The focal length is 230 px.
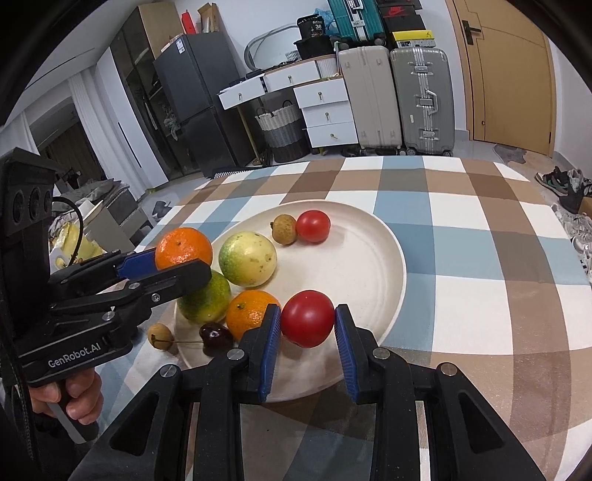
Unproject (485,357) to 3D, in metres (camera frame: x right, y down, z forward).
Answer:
(0.128, 0.073, 0.113)

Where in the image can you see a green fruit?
(205, 300)

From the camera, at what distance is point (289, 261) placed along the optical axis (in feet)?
0.758

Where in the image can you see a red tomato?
(308, 318)

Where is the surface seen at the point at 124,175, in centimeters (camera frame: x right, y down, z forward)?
(-280.1, -123.3, 248.0)

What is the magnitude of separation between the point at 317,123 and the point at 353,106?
0.319 m

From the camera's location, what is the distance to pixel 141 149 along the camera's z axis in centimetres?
229.5

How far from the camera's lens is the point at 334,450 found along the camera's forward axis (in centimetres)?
10.5

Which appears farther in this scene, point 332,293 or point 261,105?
point 261,105

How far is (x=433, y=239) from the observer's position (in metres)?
0.203

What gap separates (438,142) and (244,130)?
1.656 meters

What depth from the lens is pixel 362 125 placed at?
136.0cm

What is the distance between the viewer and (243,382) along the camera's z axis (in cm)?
6.7

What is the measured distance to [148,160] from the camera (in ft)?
7.921

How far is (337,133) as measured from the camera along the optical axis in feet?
4.912

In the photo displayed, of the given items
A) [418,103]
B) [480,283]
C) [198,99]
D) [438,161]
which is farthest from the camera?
[198,99]

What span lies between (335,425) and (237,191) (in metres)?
0.410

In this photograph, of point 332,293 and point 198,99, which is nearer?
point 332,293

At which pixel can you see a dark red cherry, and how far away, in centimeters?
(215,337), 16.2 centimeters

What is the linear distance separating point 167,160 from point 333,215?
3062 millimetres
